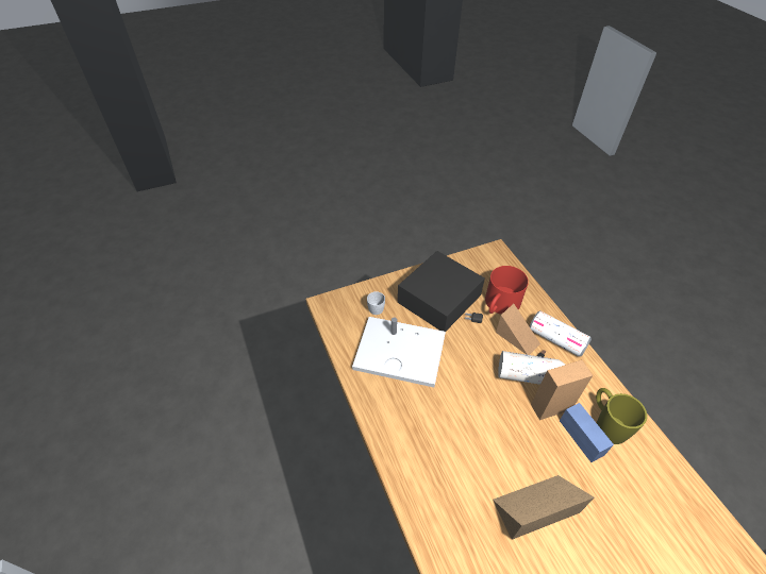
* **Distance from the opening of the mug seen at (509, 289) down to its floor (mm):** 79
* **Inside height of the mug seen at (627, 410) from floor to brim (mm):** 81
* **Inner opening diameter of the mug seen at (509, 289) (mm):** 89
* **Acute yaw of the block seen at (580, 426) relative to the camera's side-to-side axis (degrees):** 65
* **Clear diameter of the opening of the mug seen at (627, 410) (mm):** 69
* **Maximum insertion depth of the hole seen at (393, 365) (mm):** 4
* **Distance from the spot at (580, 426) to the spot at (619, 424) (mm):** 72
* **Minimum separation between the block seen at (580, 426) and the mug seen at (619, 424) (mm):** 16
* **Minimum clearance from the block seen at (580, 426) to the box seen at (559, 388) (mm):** 10
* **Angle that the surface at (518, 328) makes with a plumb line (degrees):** 53
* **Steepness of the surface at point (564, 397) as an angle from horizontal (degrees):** 90
